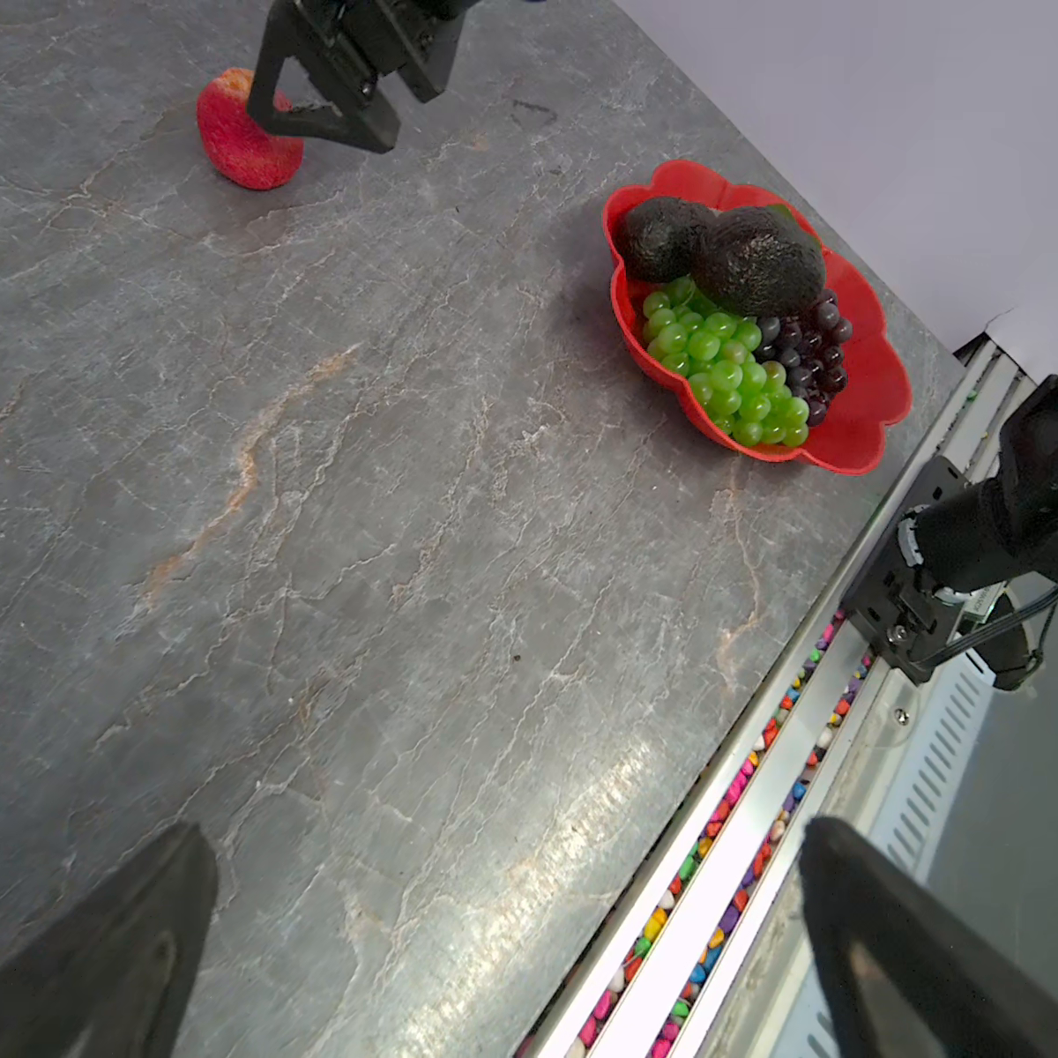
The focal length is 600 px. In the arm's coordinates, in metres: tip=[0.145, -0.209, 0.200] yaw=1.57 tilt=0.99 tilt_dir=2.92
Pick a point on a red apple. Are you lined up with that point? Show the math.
Red apple: pixel (257, 160)
Spot straight below the gripper: (342, 861)
Error right in the image ~ -0.090 m
Error up in the image ~ 0.337 m
Image right, in the arm's axes = (cos(yaw), sin(yaw)) = (cos(1.57), sin(1.57)) = (0.001, 1.000)
Image up, in the arm's axes = (-sin(yaw), cos(yaw)) = (-1.000, 0.001)
Move = error right * image right + error up * image up = -0.090 * (0.001, 1.000) + 0.337 * (-1.000, 0.001) = (-0.337, -0.090) m
New position = tip + move = (0.145, -0.209) + (-0.337, -0.090) = (-0.192, -0.299) m
Length of the move = sqrt((-0.337)**2 + (-0.090)**2) = 0.349 m
Lined up (within 0.02 m)? 0.349 >= 0.02, so no
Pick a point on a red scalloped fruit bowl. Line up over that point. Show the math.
Red scalloped fruit bowl: pixel (845, 443)
Spot straight below the gripper: (342, 861)
Error right in the image ~ 0.311 m
Error up in the image ~ 0.237 m
Image right, in the arm's axes = (cos(yaw), sin(yaw)) = (cos(1.57), sin(1.57)) = (0.001, 1.000)
Image up, in the arm's axes = (-sin(yaw), cos(yaw)) = (-1.000, 0.001)
Move = error right * image right + error up * image up = 0.311 * (0.001, 1.000) + 0.237 * (-1.000, 0.001) = (-0.237, 0.311) m
New position = tip + move = (0.145, -0.209) + (-0.237, 0.311) = (-0.092, 0.102) m
Length of the move = sqrt((-0.237)**2 + 0.311**2) = 0.391 m
Lined up before the move (within 0.02 m)? 0.391 >= 0.02, so no
